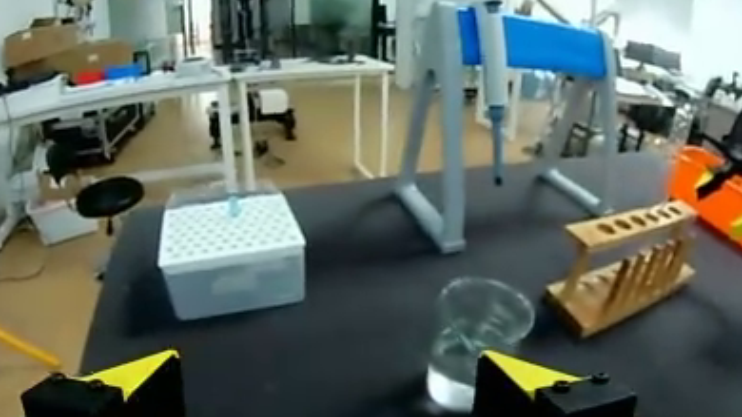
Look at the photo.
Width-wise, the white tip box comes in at 12 cm.
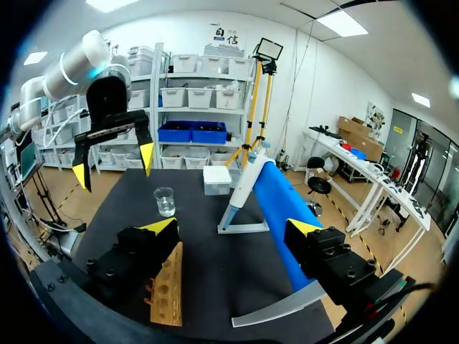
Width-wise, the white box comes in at 11 cm.
